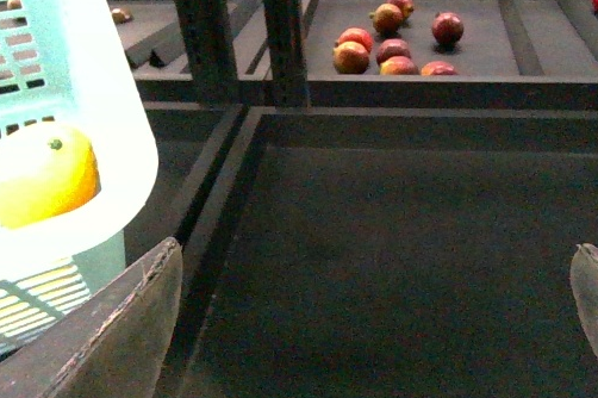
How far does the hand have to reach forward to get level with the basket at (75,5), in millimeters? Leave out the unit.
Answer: 188
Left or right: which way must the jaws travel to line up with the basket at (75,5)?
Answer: left
